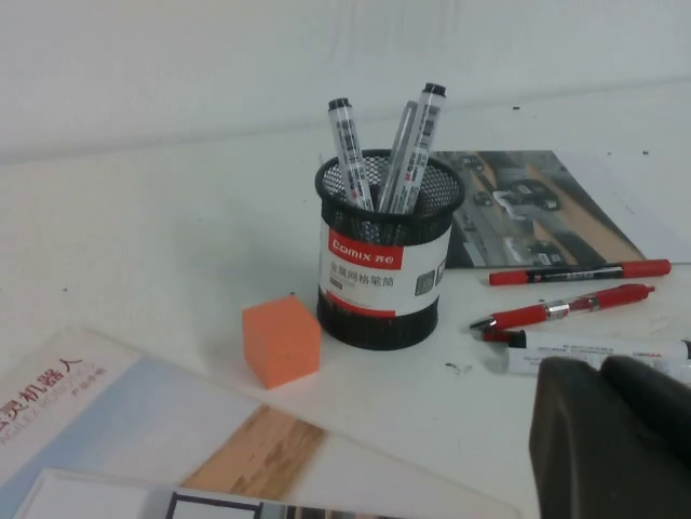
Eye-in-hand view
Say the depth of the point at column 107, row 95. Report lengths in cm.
65.2
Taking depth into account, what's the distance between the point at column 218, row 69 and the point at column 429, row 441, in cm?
46.2
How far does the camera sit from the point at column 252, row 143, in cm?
74.4
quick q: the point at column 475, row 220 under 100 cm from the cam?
yes
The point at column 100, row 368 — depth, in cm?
42.1
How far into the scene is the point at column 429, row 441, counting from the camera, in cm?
37.4
